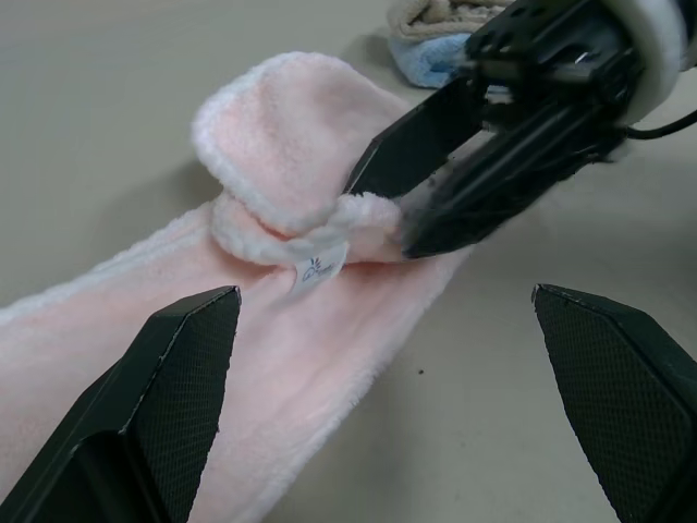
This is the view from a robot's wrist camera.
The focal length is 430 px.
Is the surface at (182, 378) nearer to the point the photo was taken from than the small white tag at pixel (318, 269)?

yes

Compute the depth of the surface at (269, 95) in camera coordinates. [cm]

Roughly 20.6 cm.

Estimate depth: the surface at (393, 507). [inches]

Its depth is about 4.9 in.

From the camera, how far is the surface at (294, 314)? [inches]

I'd estimate 6.3 in.

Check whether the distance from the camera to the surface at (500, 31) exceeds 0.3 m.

no

